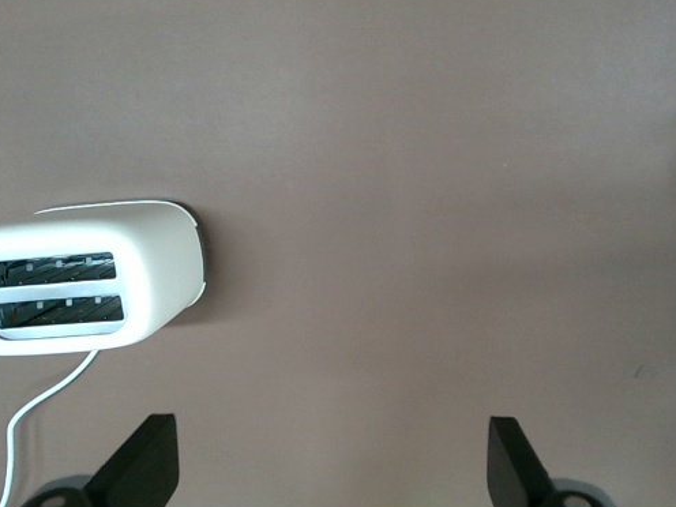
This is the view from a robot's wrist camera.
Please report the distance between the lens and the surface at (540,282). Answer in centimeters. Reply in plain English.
64.1 cm.

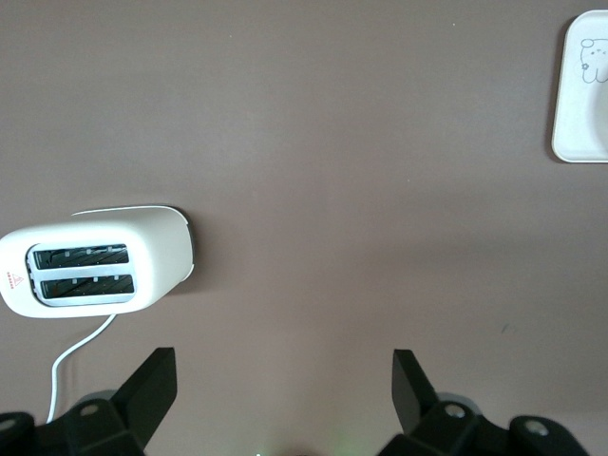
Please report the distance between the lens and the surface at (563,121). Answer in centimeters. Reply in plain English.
57.6 cm.

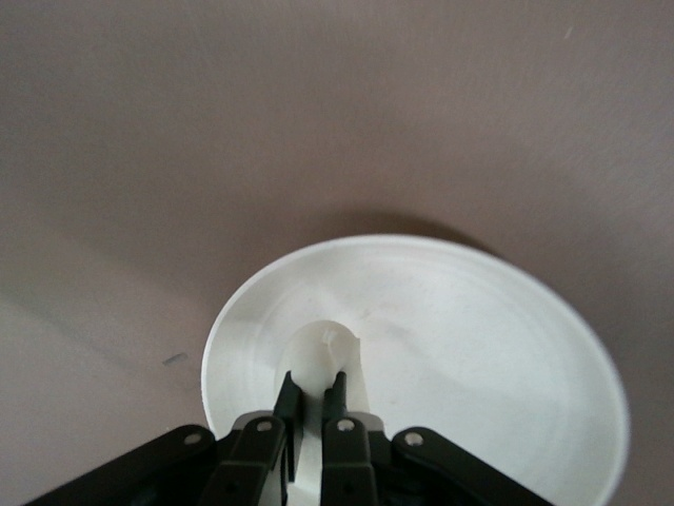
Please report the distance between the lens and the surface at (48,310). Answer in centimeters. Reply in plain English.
25.4 cm.

